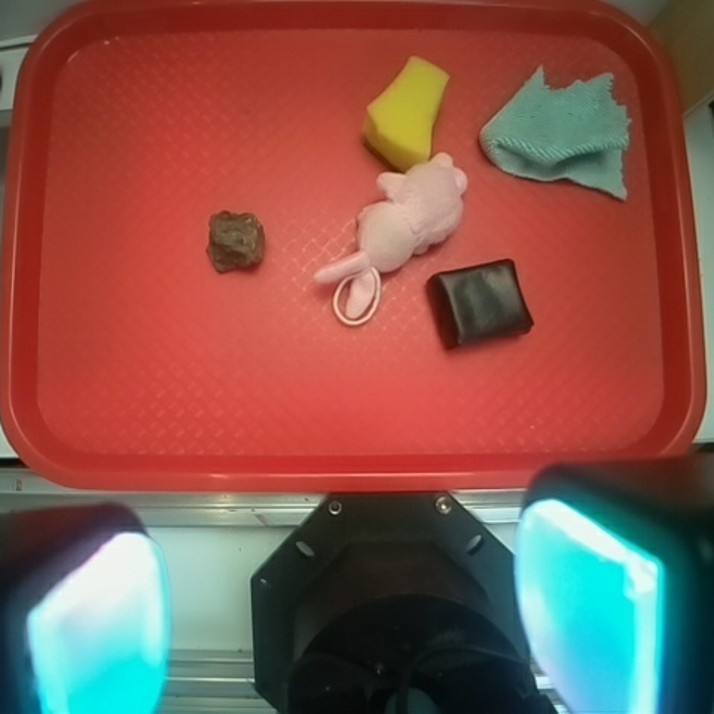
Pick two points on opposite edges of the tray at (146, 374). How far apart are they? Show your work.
Real size ≈ 42.4 cm
Opposite edges: (3, 246), (693, 246)
Apparent size = 693 − 3 = 690 px
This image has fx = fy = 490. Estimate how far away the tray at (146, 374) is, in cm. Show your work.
Distance from the camera = focal length × real size ÷ apparent size = 490 × 42.4 ÷ 690 = 30.1 cm
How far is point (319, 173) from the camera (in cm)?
30.9
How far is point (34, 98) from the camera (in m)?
0.30
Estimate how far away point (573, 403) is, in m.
0.30
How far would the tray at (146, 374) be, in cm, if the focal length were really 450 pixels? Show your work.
Distance from the camera = focal length × real size ÷ apparent size = 450 × 42.4 ÷ 690 = 27.7 cm
